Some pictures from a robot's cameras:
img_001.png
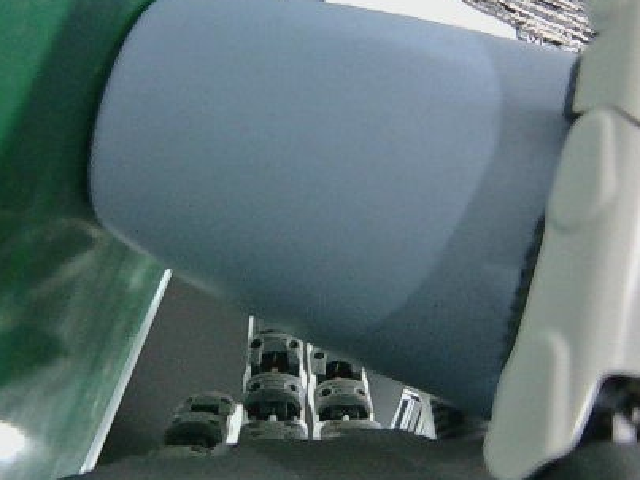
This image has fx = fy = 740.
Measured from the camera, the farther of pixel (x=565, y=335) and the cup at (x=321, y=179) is the cup at (x=321, y=179).
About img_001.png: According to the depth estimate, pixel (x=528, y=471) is 3 inches from the camera.
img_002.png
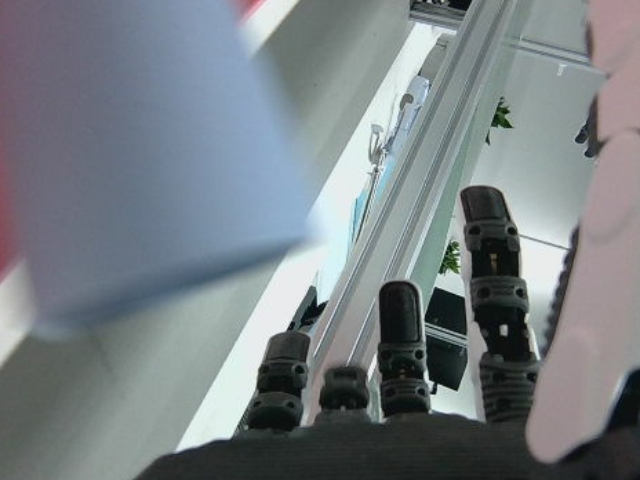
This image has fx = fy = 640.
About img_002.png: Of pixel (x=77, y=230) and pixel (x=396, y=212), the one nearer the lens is pixel (x=77, y=230).
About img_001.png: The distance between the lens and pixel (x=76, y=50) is 5 inches.
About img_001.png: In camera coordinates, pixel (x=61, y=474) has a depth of 8 inches.
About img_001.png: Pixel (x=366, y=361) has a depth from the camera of 5 inches.
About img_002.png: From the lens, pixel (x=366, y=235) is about 18 inches away.
